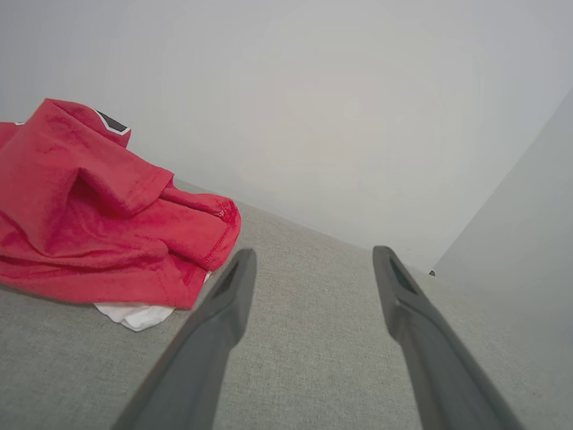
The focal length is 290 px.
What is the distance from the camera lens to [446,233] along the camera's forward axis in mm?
731

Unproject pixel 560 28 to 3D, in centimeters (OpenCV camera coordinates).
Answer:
(55.0, -37.9, 52.2)

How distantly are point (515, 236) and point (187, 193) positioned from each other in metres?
0.924

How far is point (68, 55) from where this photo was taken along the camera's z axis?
59.1 centimetres

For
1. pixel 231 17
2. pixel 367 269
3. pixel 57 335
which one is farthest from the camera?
pixel 231 17

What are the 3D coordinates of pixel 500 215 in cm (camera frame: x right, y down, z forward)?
(61.1, 0.1, 77.2)

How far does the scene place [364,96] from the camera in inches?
23.46

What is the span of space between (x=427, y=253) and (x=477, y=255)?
0.712 ft

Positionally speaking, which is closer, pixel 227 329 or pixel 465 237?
pixel 227 329

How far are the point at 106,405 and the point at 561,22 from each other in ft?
2.940

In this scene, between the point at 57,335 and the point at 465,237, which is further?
the point at 465,237

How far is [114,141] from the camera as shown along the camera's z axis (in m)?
0.282

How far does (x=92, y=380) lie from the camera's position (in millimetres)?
189

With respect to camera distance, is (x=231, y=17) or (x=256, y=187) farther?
(x=256, y=187)

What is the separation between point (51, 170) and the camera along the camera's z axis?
0.203 metres

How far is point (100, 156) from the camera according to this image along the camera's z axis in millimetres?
251

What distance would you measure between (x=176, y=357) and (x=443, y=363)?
0.194 feet

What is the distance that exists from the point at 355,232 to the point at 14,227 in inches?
25.22

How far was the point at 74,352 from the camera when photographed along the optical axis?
0.200 meters

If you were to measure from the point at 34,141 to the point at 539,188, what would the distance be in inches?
39.70

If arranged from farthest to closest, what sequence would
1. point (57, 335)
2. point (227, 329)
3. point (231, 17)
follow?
point (231, 17) > point (57, 335) > point (227, 329)

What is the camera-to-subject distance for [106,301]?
8.75 inches

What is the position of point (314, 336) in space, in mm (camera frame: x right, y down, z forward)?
(27, 119, 279)
